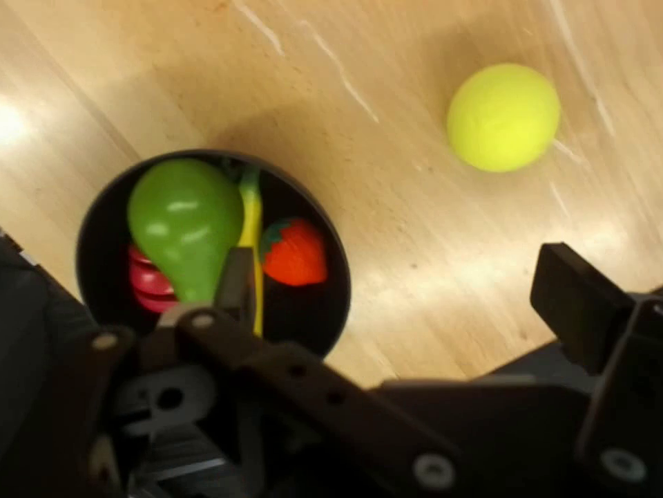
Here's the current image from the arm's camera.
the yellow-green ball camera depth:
10.7 inches
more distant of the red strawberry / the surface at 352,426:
the red strawberry
